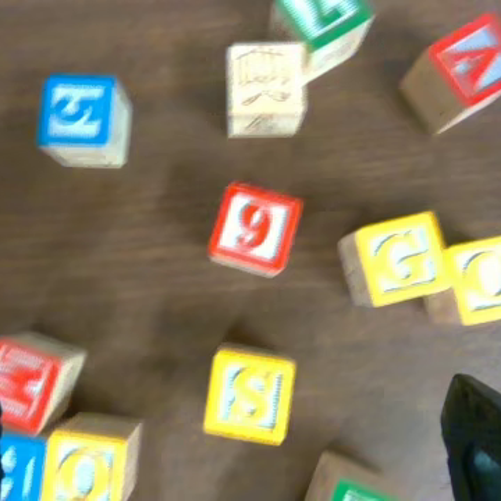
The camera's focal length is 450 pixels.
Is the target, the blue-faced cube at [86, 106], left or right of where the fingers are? left
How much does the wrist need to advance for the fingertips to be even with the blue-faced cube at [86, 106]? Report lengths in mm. approx. 129 millimetres
